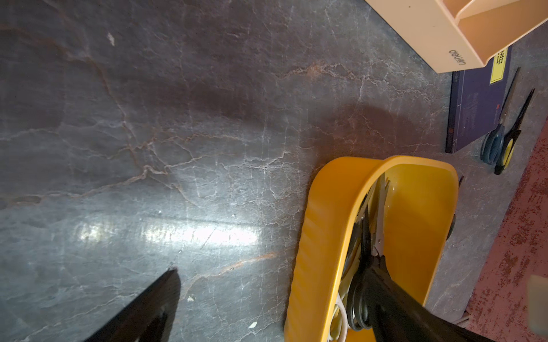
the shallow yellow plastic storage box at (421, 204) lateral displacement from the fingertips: right by 17.7 cm
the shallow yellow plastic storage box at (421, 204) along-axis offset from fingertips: 12.3 cm
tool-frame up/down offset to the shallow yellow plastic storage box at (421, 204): down by 4.9 cm
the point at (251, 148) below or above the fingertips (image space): above
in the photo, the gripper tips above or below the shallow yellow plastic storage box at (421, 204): below
